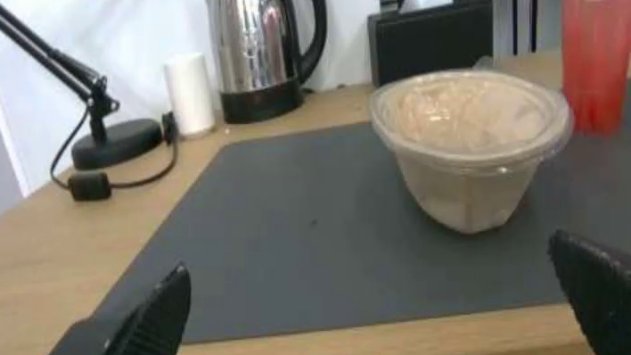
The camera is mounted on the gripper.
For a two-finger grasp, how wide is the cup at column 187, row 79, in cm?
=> Approximately 6.6 cm.
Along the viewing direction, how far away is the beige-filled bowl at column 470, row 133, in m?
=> Approximately 0.425 m.
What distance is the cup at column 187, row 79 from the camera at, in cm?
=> Approximately 71.3 cm.
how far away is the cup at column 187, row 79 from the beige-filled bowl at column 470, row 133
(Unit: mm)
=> Approximately 485 mm.
